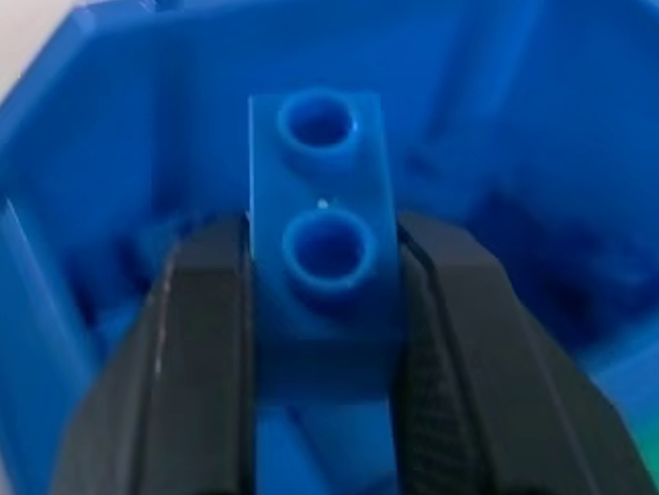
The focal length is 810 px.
Point to a small two-stud blue brick, then give the depth in centimetres.

(322, 240), 8.5 centimetres

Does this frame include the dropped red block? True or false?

false

